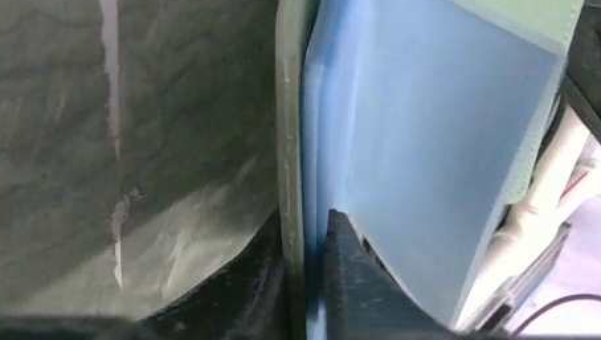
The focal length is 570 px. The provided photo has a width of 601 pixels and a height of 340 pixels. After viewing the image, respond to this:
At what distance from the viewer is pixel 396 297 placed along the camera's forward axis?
88 mm

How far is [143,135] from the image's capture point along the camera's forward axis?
13.2 centimetres

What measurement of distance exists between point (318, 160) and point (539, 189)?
33.5 cm

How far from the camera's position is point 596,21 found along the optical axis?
0.210 metres

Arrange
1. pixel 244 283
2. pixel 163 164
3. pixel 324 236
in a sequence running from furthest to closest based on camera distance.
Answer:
pixel 163 164, pixel 324 236, pixel 244 283

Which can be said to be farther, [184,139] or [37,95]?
[184,139]

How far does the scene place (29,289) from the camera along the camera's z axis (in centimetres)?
12.9

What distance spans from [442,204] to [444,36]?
0.047 metres

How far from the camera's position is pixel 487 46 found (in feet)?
0.433

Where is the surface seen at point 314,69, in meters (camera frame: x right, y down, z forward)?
(0.003, -0.018, 0.104)

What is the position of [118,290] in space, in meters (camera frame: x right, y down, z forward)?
(-0.046, 0.031, 0.150)

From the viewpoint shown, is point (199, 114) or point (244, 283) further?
point (199, 114)

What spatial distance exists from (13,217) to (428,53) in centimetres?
9.9

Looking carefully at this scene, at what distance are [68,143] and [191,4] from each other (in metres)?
0.039

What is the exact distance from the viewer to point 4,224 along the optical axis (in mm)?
116

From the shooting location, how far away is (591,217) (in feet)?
2.368

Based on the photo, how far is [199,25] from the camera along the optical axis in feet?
0.420

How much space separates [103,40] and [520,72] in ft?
0.298

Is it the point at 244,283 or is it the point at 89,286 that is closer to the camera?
the point at 244,283

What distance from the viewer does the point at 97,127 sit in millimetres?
122

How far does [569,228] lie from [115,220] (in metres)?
0.736

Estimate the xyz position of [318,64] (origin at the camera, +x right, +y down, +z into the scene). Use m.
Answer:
(0.003, -0.020, 0.105)

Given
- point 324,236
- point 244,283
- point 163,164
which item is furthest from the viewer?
point 163,164
